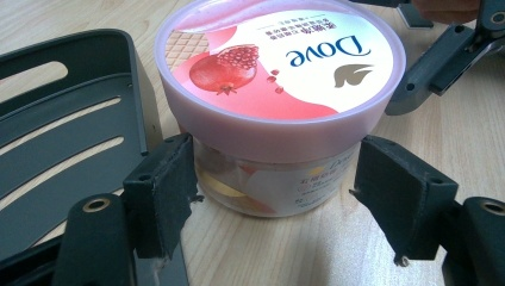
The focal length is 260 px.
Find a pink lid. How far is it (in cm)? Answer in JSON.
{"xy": [279, 91], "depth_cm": 7.7}
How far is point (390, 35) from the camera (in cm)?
9.4
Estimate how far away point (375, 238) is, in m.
0.12
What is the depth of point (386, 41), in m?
0.09
